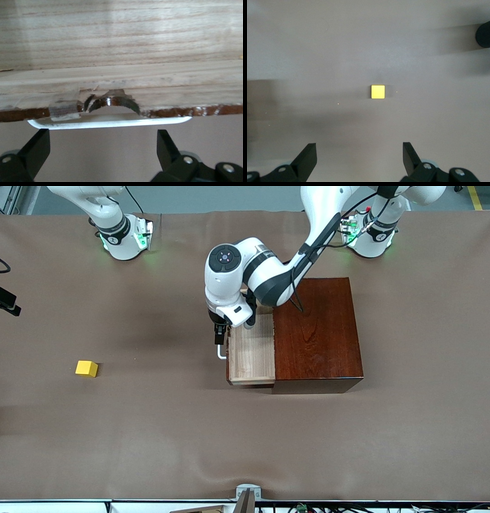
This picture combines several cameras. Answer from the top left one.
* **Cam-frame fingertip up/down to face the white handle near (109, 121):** up
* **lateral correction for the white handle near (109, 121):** 0.6 centimeters to the right
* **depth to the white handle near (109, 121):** 14.8 centimeters
